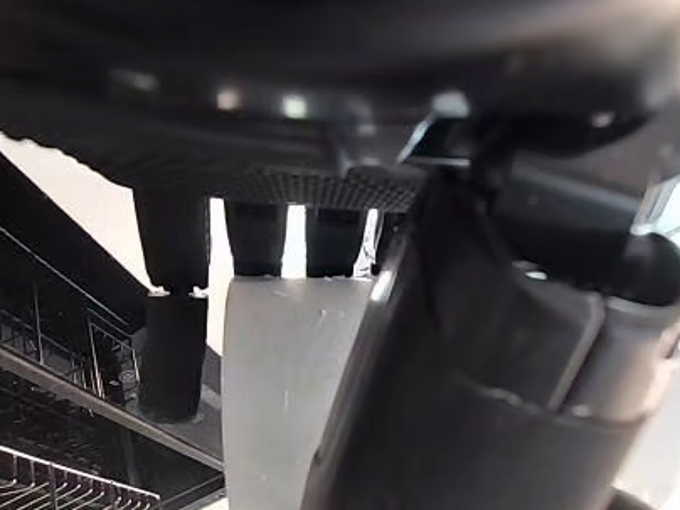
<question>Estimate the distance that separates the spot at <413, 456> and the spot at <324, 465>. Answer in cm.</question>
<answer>Roughly 1.9 centimetres</answer>
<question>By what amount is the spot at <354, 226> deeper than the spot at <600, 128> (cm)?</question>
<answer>Roughly 8.3 centimetres</answer>
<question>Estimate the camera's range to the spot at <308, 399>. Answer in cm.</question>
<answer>Roughly 11.2 centimetres</answer>
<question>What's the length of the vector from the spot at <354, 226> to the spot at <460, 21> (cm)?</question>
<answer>Roughly 9.2 centimetres</answer>
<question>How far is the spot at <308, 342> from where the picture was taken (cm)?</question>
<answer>Roughly 11.8 centimetres</answer>
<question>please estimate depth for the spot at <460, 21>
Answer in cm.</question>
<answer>Roughly 4.6 centimetres</answer>
